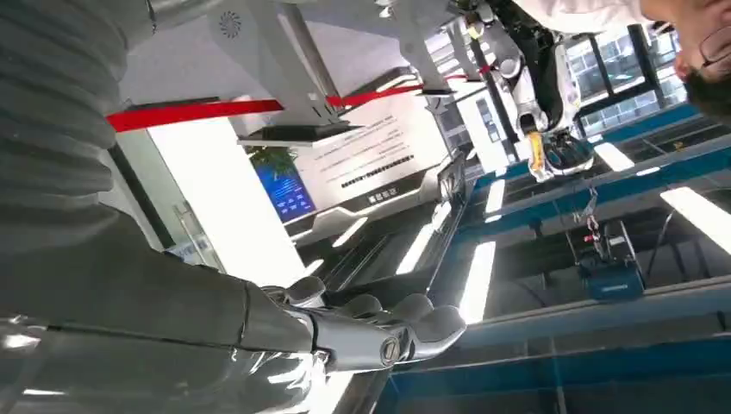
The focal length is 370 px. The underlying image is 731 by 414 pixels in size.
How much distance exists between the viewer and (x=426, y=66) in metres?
3.28

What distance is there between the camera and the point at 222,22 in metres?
1.34

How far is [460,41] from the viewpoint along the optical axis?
16.643 ft

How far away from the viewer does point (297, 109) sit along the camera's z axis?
1.38 metres

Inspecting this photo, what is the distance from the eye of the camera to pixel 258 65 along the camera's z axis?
1.36 m
